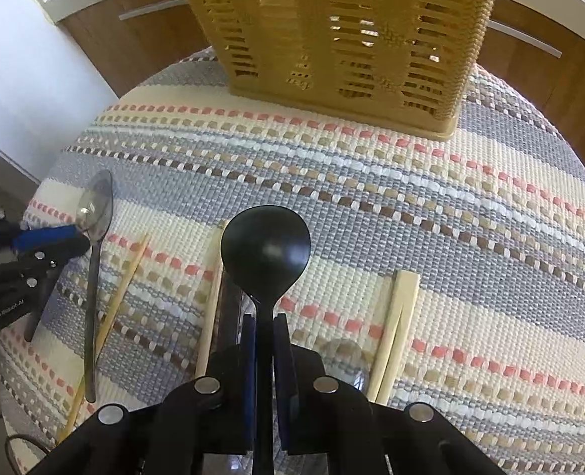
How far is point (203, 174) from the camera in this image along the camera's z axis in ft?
0.69

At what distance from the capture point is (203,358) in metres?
0.16

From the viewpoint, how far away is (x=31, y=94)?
33.6 cm

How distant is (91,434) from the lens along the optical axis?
0.165 feet

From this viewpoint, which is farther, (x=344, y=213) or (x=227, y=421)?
(x=344, y=213)

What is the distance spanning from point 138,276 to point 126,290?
0.01 m

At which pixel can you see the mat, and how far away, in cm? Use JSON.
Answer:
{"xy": [466, 226], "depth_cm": 16.9}

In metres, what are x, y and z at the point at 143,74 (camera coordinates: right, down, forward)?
(-0.271, -0.312, 0.472)

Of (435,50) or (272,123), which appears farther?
(272,123)

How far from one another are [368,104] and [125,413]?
20.8 cm

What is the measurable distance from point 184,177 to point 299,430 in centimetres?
19.0

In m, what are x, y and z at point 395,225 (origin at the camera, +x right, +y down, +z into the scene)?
(0.061, -0.007, 0.175)

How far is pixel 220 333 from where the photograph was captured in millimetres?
165

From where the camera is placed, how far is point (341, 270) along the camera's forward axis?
0.563 feet

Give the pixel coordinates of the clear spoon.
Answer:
(96,206)

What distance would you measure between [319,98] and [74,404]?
0.29 m

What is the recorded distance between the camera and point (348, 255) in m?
0.17

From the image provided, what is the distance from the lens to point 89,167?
0.24 metres

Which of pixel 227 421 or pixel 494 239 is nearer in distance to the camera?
pixel 227 421

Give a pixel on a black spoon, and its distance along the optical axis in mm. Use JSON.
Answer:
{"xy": [266, 247], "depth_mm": 123}
